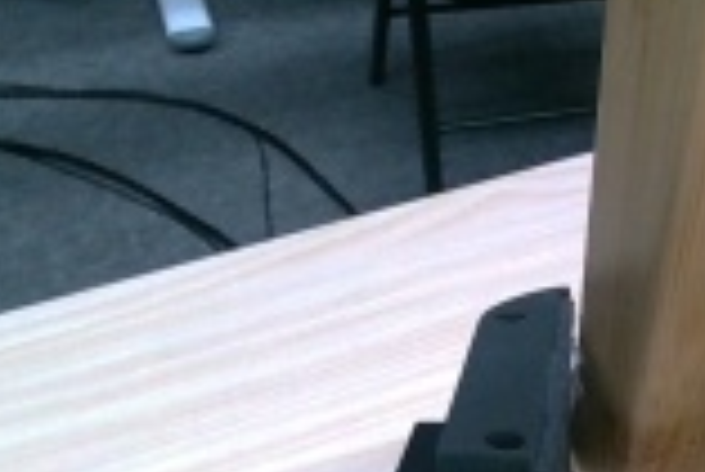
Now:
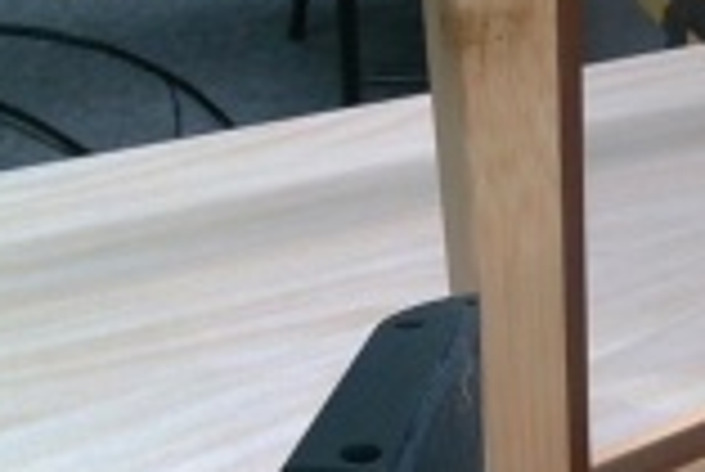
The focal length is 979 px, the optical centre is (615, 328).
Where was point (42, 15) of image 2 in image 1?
[136, 78]
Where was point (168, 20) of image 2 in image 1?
[254, 73]
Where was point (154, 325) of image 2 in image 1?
[210, 461]
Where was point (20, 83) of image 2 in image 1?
[116, 145]
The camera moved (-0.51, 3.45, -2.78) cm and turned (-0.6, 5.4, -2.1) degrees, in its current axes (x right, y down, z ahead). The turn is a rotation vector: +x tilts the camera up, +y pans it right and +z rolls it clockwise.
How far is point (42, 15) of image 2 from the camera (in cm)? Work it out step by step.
Match in image 1: (136, 78)
Lens distortion: small
Without the rotation = (136, 78) rotated by (0.6, -5.4, 2.1) degrees = (25, 33)
Disparity in y = 33 - 15 = 18 px
Pixels from centre = 33 - 328 = -295 px
Depth = (focal length × move down - pixels from centre × move ahead) / disparity = (979 × 3.45 - (-295) × (-2.78)) / 18 = (3377.55 - 820.1) / 18 = 2557.45 / 18 = 142.1 cm
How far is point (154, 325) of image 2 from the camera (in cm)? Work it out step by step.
Match in image 1: (210, 461)
Lens distortion: small
Without the rotation = (210, 461) rotated by (0.6, -5.4, 2.1) degrees = (93, 439)
Disparity in y = 439 - 325 = 114 px
Pixels from centre = 439 - 328 = 111 px
Depth = (focal length × move down - pixels from centre × move ahead) / disparity = (979 × 3.45 - 111 × (-2.78)) / 114 = (3377.55 - (-308.58)) / 114 = 3686.13 / 114 = 32.3 cm
